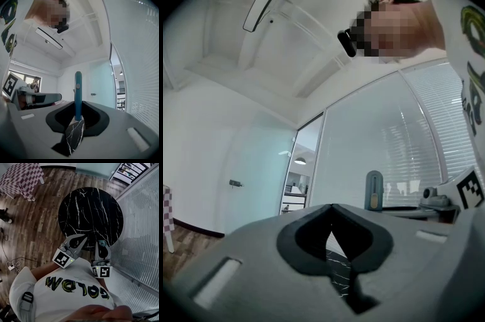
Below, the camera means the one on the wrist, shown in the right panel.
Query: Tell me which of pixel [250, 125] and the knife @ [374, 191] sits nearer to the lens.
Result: The knife @ [374, 191].
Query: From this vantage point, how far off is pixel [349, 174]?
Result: That's 30.8 in.
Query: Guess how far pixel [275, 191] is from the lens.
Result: It's about 66.7 in away.
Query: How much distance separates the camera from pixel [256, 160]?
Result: Roughly 59.5 in from the viewpoint.
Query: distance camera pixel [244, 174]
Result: 52.8 in, roughly.
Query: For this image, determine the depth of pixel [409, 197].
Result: Around 16.4 in.
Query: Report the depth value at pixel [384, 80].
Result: Pixel [384, 80] sits about 28.8 in away.
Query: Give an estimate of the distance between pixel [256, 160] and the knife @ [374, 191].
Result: Roughly 74.0 in.
